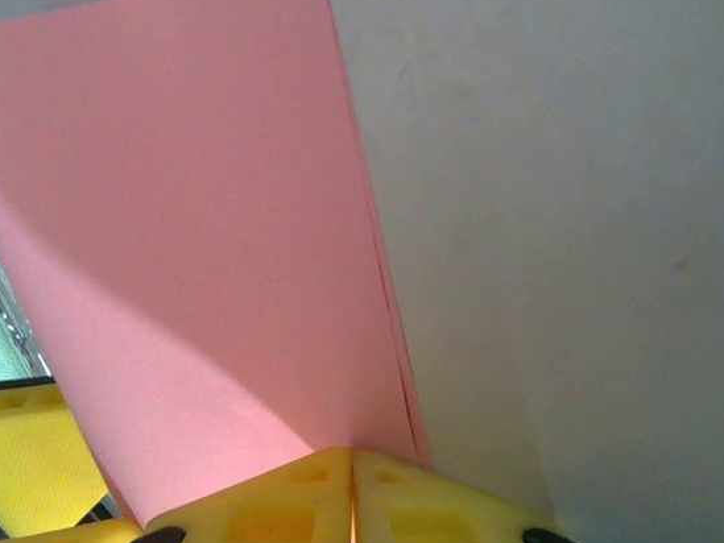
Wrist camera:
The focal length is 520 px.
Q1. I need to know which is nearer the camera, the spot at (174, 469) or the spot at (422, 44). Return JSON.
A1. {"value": "spot at (422, 44)"}

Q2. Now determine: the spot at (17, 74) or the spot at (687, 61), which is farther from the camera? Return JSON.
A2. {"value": "spot at (17, 74)"}

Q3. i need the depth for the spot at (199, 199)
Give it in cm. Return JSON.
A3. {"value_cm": 8.5}

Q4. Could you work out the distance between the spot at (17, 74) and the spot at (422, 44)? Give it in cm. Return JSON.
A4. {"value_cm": 7.4}

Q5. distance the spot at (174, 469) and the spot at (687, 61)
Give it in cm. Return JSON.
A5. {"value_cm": 11.9}

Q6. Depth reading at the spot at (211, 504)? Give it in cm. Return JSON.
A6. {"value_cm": 6.8}

